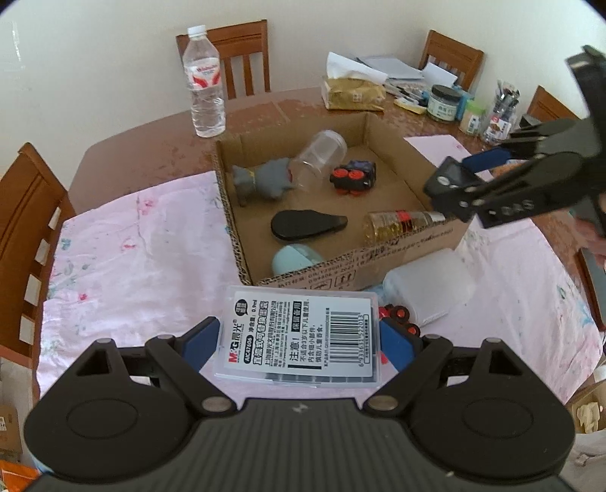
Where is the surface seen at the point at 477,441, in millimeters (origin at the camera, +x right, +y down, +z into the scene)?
(37, 39, 40)

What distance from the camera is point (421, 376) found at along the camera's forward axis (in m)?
0.07

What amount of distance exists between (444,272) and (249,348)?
216mm

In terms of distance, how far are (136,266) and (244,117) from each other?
389 millimetres

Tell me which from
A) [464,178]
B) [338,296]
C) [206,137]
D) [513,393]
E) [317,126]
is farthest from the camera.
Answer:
[206,137]

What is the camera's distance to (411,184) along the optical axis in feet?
1.19

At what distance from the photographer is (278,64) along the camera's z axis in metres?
1.10

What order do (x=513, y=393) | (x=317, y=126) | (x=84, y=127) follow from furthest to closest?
(x=84, y=127)
(x=317, y=126)
(x=513, y=393)

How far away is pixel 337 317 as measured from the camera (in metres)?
0.15

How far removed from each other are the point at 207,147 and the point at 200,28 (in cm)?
22.5

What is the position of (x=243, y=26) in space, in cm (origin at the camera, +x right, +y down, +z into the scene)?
(-23.0, -94.2, 87.1)

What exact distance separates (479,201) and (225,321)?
0.554ft

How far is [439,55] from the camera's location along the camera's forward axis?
107.6cm

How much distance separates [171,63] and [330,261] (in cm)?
121.2

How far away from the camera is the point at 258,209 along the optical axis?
345 mm

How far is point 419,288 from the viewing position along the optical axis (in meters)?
0.25

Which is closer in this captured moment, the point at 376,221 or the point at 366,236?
the point at 376,221

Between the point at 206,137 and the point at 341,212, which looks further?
the point at 206,137

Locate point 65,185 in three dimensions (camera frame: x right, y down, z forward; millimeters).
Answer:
(-1226, -360, 1067)

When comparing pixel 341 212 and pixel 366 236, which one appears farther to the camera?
pixel 341 212

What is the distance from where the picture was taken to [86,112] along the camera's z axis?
0.88 m

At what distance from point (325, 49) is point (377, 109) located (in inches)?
34.16

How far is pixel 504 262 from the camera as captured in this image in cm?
31.4
